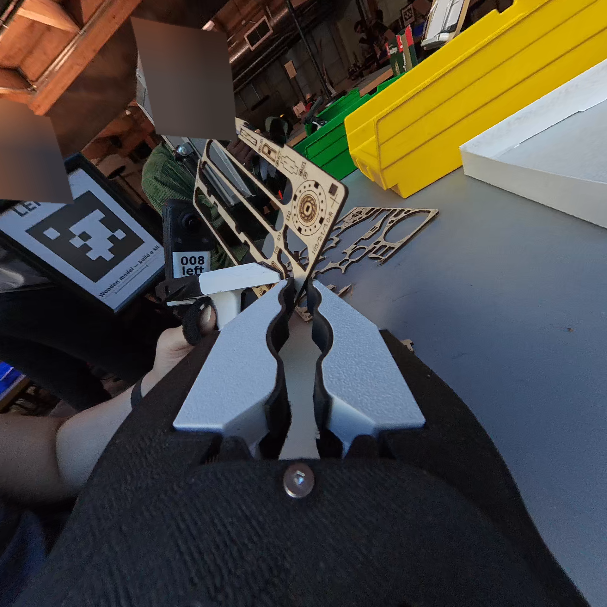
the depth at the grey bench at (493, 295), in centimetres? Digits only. 17.3
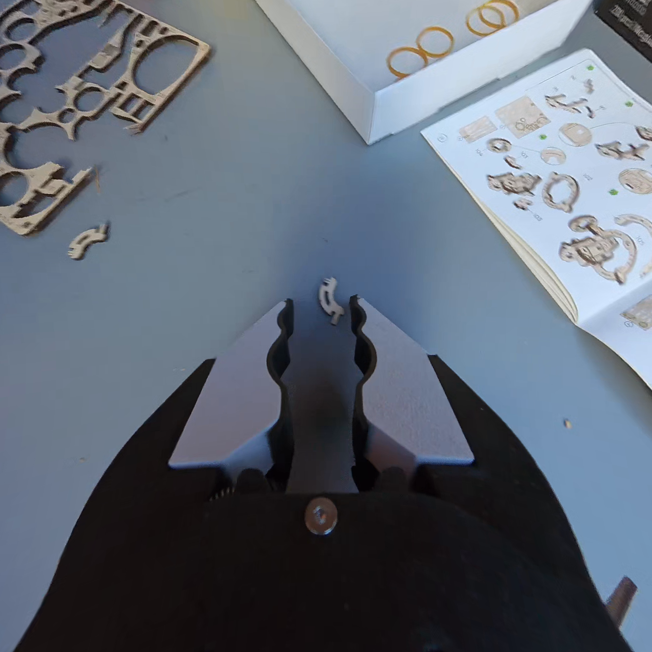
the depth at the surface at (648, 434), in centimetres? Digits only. 14.3
